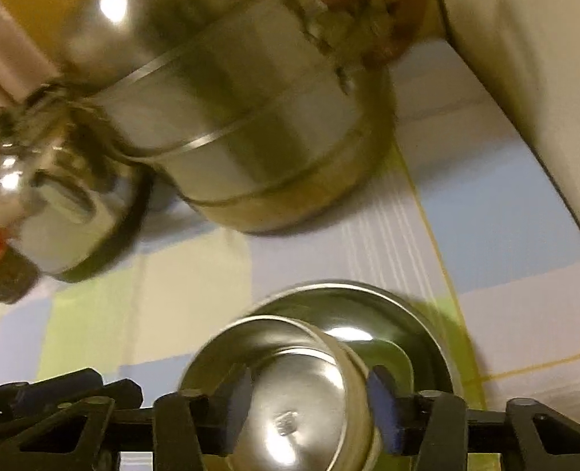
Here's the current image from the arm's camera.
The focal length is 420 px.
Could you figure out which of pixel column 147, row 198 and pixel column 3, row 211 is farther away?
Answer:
pixel column 147, row 198
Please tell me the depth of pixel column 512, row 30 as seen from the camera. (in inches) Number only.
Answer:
12.2
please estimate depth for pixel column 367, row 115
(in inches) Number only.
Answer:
14.2
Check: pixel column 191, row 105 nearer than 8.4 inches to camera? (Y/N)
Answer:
N
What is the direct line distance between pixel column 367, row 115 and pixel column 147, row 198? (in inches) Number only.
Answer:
13.9
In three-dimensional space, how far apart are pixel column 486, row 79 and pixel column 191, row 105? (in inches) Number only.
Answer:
13.4
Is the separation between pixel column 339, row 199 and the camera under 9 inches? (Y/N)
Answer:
N
